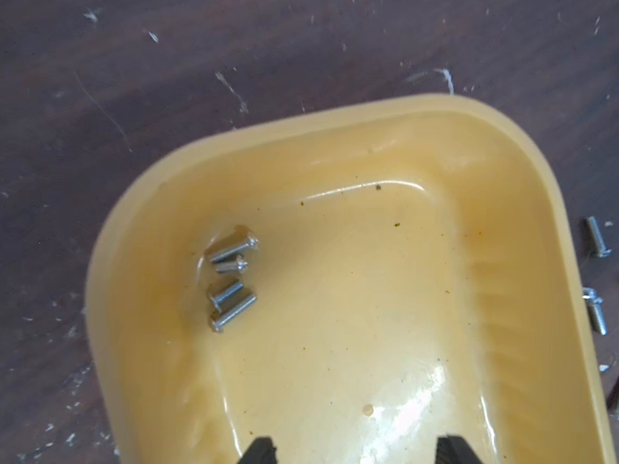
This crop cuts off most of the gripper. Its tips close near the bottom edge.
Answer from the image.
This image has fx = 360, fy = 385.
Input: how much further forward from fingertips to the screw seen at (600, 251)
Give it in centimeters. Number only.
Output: 12.9
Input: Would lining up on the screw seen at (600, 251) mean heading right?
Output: Yep.
